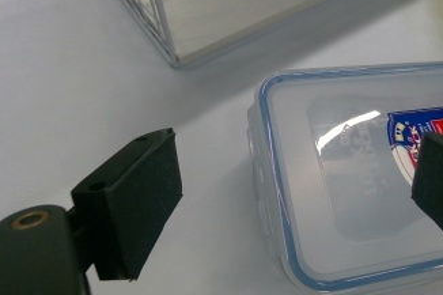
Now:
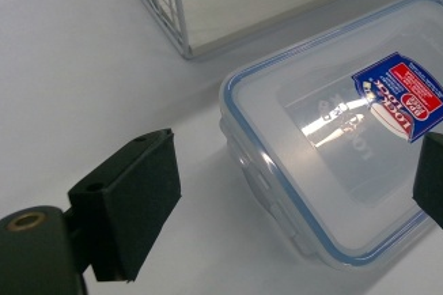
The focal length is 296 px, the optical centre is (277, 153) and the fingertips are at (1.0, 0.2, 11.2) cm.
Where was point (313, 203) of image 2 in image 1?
[295, 221]
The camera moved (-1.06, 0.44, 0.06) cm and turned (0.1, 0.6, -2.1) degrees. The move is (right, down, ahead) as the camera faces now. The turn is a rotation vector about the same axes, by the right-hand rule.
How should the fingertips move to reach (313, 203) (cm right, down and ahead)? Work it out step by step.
In image 1: (295, 221)
Lens distortion: small
Corrected for the turn = (295, 221) rotated by (-0.1, -0.6, 2.1) degrees = (289, 222)
Shift in x = 289 - 313 = -24 px
Pixels from centre = 289 - 277 = 12 px
Depth = (focal length * move right - pixels from centre * move ahead) / shift = (296 * (-1.06) - 12 * 0.06) / (-24) = (-313.76 - 0.72) / (-24) = -314.48 / (-24) = 13.1 cm
Right of the camera = (x - centre x) * depth / focal length = (313 - 277) * 13.1 / 296 = 1.6 cm
Down from the camera = (y - centre y) * depth / focal length = (203 - 153) * 13.1 / 296 = 2.2 cm
From the fingertips = (right, down, depth) - fingertips = (1.6, 2.2, 13.1) - (1.0, 0.2, 11.2) = (0.6, 2.0, 1.9) cm
Between the fingers? no
